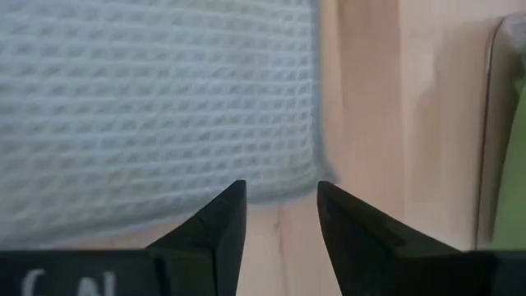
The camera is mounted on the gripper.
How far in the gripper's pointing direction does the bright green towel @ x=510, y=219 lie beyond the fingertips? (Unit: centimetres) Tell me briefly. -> 7.5 centimeters along the approach axis.
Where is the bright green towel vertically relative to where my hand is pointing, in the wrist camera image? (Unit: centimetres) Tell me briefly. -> Just 6.7 centimeters down.
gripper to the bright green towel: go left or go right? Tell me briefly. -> Right, no doubt.
